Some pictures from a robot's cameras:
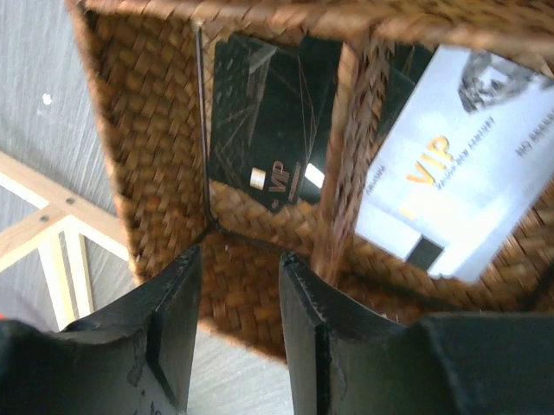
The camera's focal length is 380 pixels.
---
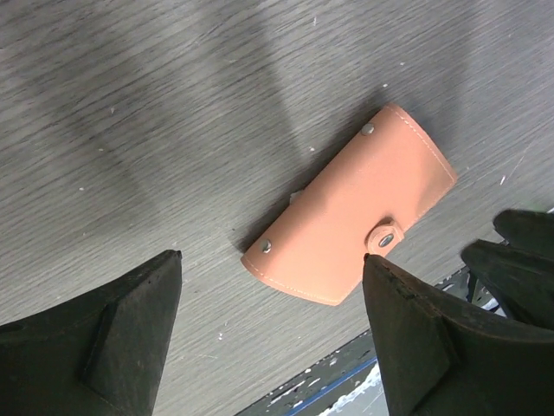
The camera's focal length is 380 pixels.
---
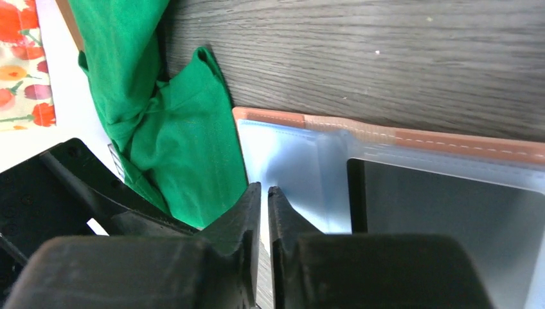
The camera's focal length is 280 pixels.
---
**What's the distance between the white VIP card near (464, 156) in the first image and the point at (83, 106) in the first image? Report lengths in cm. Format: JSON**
{"result_cm": 24.8}

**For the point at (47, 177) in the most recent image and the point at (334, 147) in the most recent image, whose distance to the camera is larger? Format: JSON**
{"result": "point at (47, 177) in the most recent image"}

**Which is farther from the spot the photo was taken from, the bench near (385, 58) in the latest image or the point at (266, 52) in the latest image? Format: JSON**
{"result": "point at (266, 52) in the latest image"}

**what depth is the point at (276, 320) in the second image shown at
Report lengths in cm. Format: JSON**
{"result_cm": 25.2}

